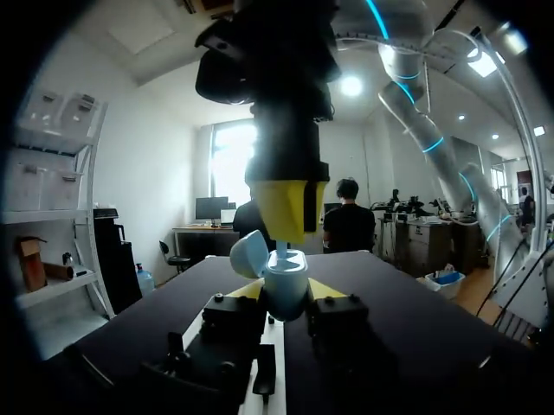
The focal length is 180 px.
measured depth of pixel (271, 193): 0.09 meters
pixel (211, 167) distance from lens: 2.88 meters
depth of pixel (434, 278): 1.04 meters
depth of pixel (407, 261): 1.64 meters
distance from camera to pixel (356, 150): 2.88 meters
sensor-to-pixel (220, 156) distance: 2.87 meters
